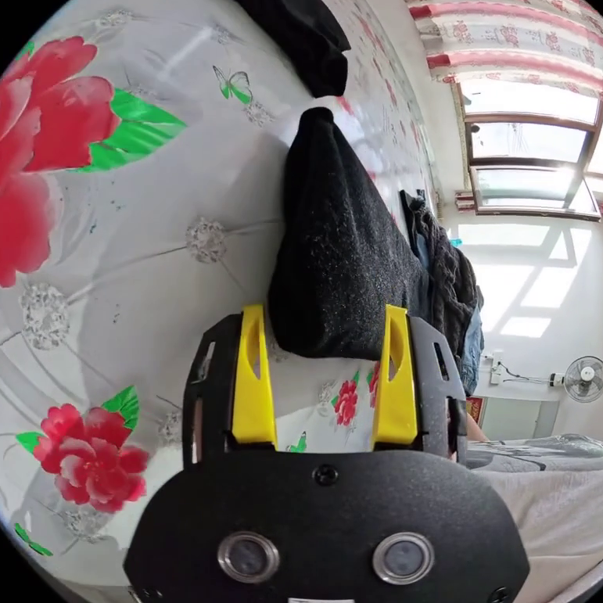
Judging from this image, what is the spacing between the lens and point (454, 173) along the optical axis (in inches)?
68.99

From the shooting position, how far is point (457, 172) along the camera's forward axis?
1726mm

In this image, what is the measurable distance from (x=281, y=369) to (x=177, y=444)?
12.5 centimetres

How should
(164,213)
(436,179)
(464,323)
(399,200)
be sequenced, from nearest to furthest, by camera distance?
1. (164,213)
2. (399,200)
3. (464,323)
4. (436,179)

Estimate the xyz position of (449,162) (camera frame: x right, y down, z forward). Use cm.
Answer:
(146.6, -145.8, 165.2)

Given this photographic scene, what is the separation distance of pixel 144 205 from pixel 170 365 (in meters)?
0.107

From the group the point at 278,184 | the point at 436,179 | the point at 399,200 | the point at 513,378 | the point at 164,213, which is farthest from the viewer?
the point at 436,179

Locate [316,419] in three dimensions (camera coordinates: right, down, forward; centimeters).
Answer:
(1.7, 16.1, 27.4)

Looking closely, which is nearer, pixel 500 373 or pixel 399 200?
pixel 399 200

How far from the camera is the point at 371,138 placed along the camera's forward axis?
445mm

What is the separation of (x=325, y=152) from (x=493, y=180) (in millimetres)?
2944

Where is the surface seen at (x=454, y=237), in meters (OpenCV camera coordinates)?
(1.811, -0.791, 2.164)

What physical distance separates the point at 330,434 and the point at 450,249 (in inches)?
34.57

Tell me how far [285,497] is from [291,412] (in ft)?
0.691

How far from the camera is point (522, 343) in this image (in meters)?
1.492

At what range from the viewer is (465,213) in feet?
6.741

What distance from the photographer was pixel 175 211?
135 mm

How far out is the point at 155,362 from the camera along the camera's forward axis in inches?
5.04

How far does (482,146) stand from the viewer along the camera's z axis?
1.500 metres

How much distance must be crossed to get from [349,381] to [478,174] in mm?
2910

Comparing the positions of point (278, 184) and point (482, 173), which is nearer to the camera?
point (278, 184)

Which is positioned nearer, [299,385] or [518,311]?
[299,385]

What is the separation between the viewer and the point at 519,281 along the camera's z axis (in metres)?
1.594
